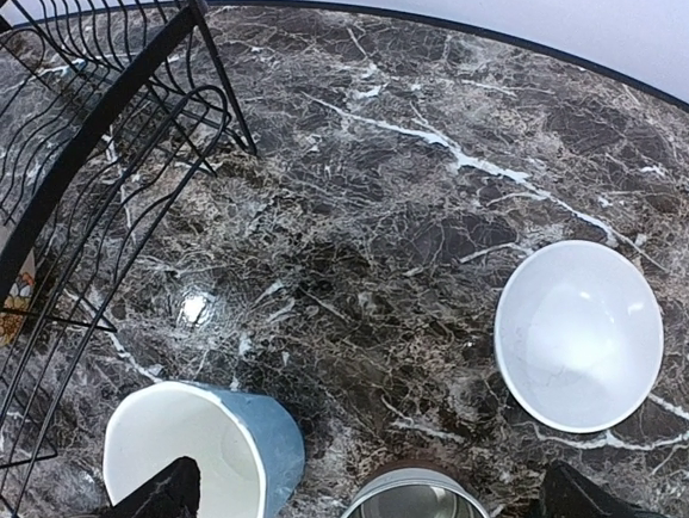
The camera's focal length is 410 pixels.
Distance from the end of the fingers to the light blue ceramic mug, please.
16.4 centimetres
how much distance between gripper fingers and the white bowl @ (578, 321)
21.0 centimetres
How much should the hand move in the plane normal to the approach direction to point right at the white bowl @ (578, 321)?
13.9 centimetres right; 4.5 centimetres down
